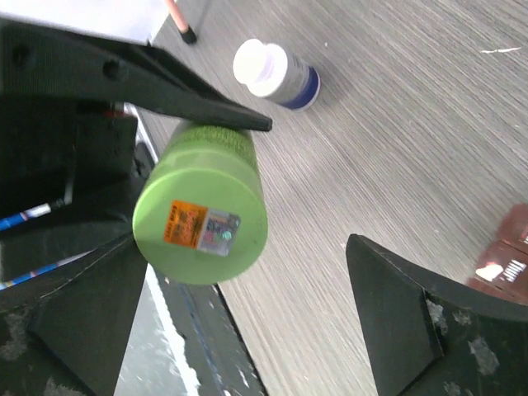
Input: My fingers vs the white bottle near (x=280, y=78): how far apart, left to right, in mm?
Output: 28mm right
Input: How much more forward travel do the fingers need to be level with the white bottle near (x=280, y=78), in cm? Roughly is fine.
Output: 21cm
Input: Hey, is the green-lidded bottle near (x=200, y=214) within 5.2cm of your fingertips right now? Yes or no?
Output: yes
